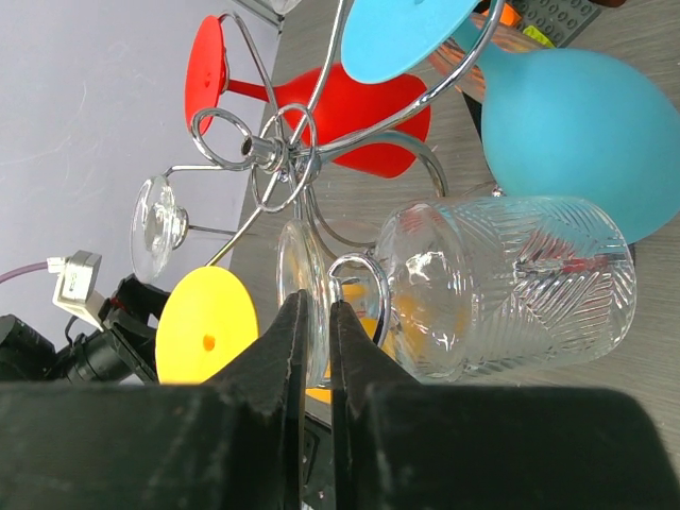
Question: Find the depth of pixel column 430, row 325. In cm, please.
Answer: around 15.1 cm

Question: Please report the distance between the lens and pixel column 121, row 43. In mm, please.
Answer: around 785 mm

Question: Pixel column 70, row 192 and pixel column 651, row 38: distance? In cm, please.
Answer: around 81.3 cm

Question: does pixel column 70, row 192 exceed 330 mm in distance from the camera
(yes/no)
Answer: yes

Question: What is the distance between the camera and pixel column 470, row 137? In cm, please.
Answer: around 54.6 cm

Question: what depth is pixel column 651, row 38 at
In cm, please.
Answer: around 42.5 cm

